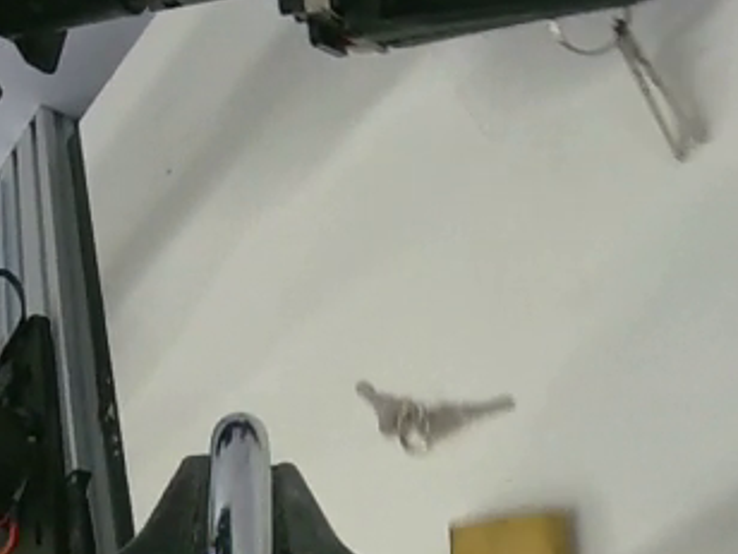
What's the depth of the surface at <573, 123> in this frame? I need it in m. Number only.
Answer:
0.328
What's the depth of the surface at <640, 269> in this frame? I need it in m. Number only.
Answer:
0.289
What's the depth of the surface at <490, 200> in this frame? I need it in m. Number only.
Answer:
0.342
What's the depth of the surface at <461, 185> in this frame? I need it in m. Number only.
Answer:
0.355
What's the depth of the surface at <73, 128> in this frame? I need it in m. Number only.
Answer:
0.711
